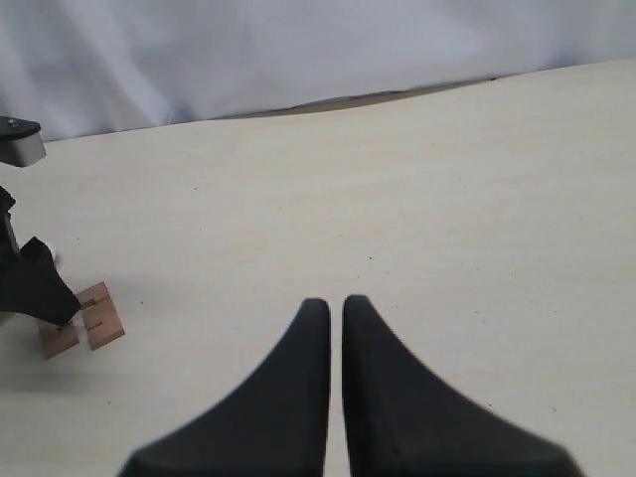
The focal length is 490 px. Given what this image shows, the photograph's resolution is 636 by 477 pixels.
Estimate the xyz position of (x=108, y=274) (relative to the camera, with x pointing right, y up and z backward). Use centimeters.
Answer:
(-18.3, -4.9, -43.4)

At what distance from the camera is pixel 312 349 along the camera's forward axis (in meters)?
0.088

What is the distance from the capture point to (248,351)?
341 mm

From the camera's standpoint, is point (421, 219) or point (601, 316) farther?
point (421, 219)

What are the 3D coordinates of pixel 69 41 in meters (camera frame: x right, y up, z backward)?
(-0.314, 0.225, -0.628)

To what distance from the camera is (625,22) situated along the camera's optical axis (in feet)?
1.994

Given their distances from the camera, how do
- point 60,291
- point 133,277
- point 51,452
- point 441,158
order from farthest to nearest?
point 441,158 → point 133,277 → point 60,291 → point 51,452

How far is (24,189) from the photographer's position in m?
0.592

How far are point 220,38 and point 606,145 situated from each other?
0.455 meters

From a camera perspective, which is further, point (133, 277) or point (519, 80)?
point (519, 80)

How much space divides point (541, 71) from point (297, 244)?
424 mm

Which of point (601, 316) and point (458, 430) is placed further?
point (601, 316)

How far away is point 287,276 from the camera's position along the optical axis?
0.399 meters

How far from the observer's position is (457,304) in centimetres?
34.9

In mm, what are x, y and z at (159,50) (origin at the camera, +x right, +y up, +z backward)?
(-203, 218, -638)

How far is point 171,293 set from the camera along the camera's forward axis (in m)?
0.401

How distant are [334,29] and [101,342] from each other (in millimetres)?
440

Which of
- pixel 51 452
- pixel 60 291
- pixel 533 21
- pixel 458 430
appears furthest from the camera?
pixel 533 21

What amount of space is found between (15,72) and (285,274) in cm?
50.3

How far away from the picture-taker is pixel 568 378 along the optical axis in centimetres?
29.3

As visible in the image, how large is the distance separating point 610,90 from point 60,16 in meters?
0.665

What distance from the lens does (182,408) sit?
309 mm

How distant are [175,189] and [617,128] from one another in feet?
1.537
